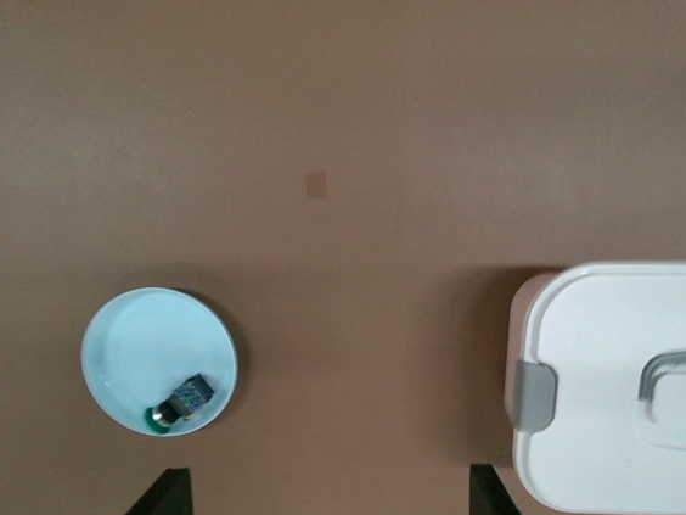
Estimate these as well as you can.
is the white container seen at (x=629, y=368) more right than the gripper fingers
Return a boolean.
True

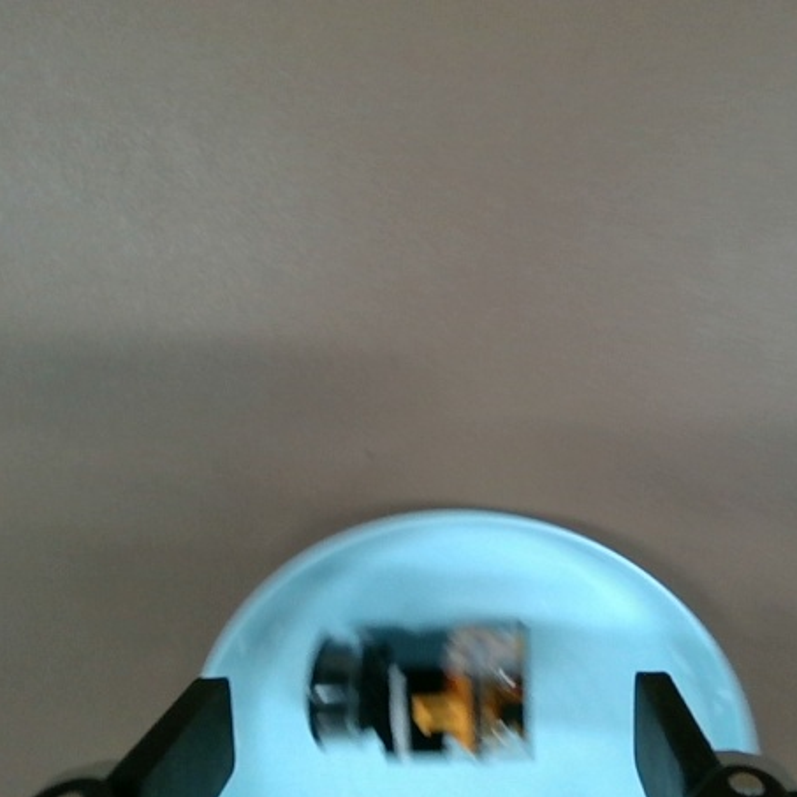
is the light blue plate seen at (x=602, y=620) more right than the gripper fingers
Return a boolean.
True

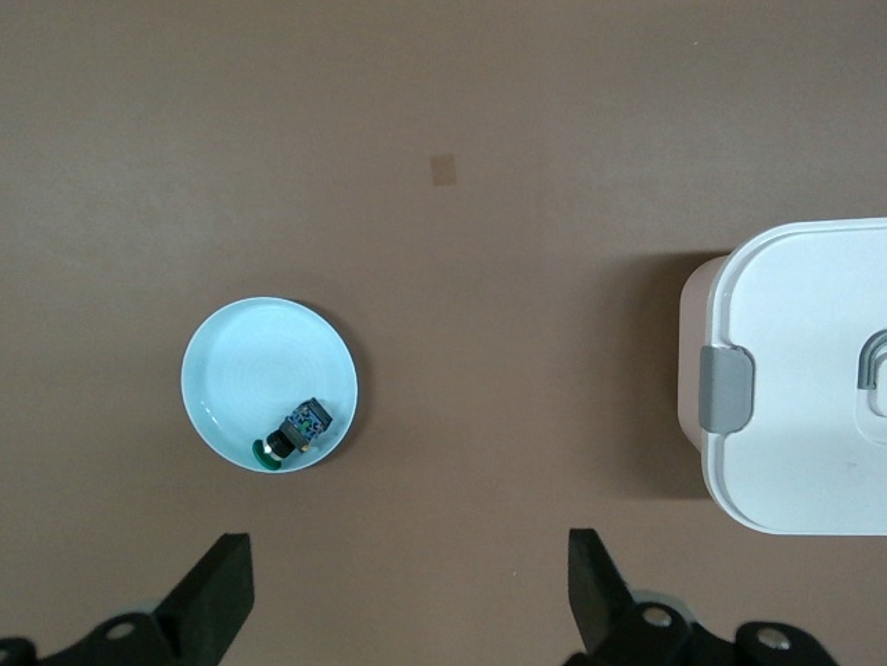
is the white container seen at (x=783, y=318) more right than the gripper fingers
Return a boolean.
True

